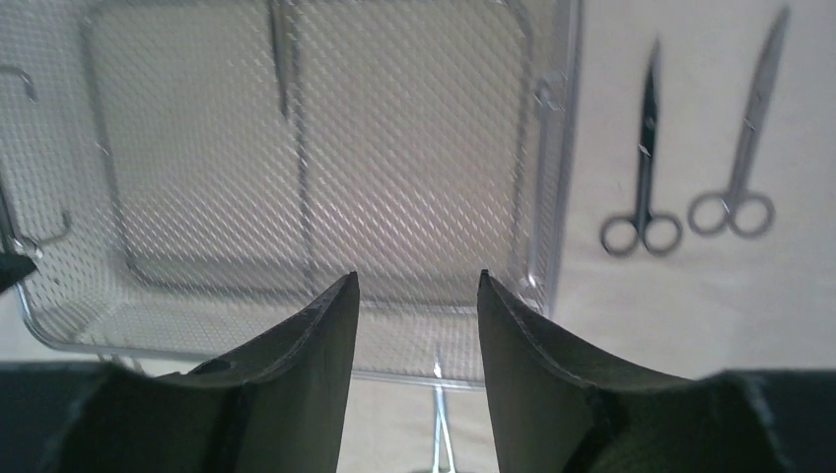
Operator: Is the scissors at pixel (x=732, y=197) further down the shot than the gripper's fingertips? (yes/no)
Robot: no
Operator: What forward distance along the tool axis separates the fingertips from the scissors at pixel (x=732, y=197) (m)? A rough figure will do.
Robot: 0.11
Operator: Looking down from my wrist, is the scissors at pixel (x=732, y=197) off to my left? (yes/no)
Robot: no
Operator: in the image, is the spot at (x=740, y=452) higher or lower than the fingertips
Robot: lower
